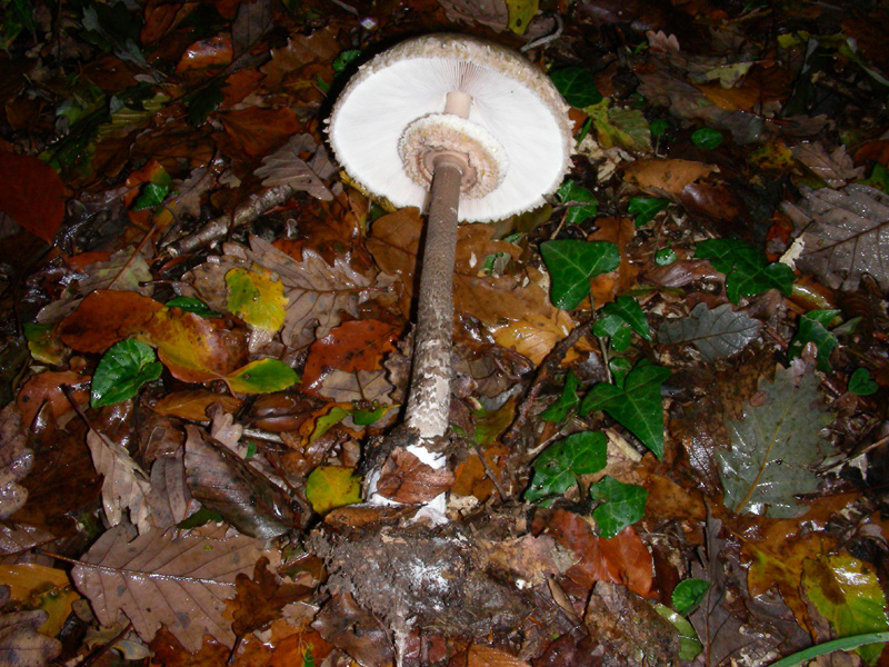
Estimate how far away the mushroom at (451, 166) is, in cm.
57.3
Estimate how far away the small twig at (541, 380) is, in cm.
55.8
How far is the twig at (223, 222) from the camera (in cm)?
66.8
